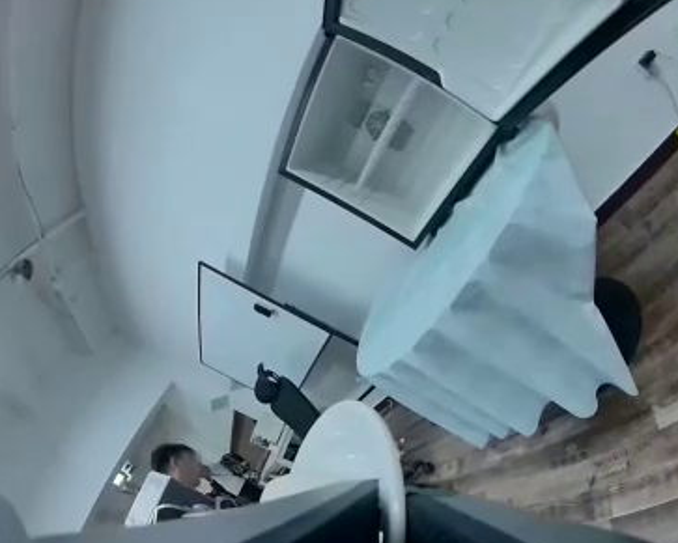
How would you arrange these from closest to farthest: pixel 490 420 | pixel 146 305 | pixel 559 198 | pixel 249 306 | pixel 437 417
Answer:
pixel 559 198 → pixel 490 420 → pixel 437 417 → pixel 249 306 → pixel 146 305

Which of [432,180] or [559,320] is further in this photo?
[432,180]

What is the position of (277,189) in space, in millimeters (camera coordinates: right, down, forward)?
(-324, -435, 1524)

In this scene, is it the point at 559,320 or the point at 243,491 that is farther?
the point at 243,491

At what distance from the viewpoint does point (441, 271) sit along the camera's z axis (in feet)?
1.812

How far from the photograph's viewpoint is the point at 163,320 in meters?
2.463

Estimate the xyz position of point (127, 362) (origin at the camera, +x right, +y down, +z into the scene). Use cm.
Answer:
(-245.7, 90.2, 281.8)

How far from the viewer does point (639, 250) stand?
28.95 inches

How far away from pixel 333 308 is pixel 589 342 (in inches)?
61.73

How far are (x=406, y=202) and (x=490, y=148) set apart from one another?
1.178 feet

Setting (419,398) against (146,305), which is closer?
(419,398)

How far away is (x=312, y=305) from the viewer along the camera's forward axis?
6.209ft

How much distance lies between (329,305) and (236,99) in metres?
1.243

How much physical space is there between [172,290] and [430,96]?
7.142ft

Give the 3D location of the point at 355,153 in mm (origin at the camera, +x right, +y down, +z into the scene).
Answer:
(47, -380, 917)

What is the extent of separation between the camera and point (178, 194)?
162.4 cm

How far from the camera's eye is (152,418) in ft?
8.762

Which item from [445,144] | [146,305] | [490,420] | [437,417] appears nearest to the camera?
[490,420]

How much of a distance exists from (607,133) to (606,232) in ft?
1.432

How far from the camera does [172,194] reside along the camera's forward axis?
164.0cm

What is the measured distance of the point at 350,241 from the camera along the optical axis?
1562mm

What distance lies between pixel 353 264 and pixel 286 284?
1.658 feet

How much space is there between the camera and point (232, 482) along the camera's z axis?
303.6cm
